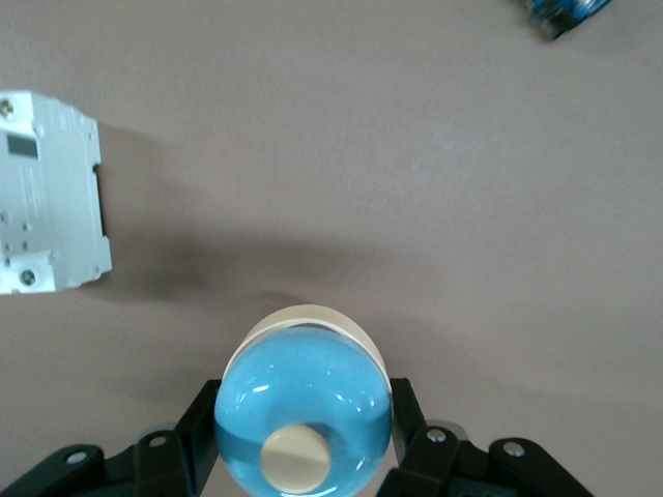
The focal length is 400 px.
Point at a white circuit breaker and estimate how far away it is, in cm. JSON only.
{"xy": [54, 240], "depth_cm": 15.6}
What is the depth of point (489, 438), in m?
0.207
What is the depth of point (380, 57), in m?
0.186
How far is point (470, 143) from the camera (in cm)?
19.0
